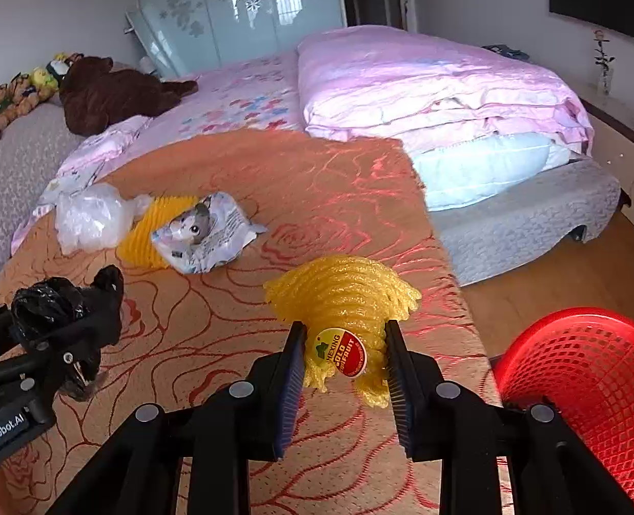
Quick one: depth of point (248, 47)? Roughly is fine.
296 centimeters

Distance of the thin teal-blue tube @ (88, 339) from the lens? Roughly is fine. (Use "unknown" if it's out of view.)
unknown

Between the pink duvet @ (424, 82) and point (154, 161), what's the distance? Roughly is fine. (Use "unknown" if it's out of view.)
60 centimeters

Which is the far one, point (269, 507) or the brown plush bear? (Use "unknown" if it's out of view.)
the brown plush bear

